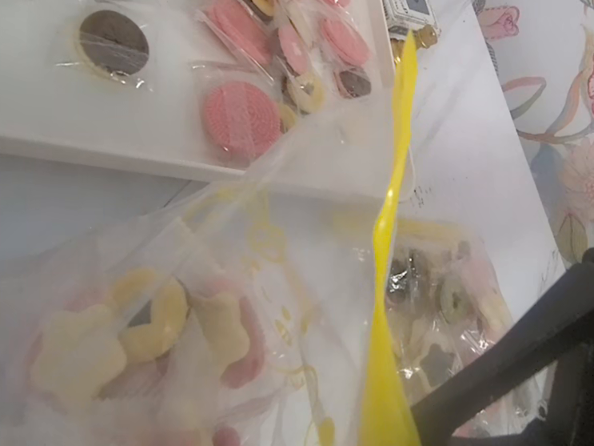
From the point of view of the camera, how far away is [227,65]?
1.075ft

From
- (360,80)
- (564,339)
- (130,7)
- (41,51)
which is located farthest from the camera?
(360,80)

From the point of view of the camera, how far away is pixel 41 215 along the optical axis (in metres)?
0.254

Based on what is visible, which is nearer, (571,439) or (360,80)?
(571,439)

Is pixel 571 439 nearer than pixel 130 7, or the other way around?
pixel 571 439

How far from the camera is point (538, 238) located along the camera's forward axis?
23.82 inches

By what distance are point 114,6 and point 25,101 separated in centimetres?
6.9

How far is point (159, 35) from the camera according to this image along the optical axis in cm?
30.7

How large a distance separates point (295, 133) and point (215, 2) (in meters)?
0.085

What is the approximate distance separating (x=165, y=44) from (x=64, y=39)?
5.0 cm

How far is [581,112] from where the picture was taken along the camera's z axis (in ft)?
2.172

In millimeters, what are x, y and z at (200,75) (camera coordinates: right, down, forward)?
(-50, -78, 316)

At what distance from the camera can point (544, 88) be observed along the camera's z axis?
0.692 m

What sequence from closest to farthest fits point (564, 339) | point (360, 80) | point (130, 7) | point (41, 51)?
point (564, 339) → point (41, 51) → point (130, 7) → point (360, 80)

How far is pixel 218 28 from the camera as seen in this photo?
318 millimetres

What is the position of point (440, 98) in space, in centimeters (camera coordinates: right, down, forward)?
(14.6, -12.0, 52.5)

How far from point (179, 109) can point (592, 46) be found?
58.5 cm

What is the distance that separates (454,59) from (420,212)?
22.4 cm

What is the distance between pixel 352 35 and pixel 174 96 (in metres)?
0.171

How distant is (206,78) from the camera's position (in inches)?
12.53

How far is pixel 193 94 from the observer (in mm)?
311

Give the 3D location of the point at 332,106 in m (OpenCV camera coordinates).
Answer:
(0.027, -0.078, 0.383)
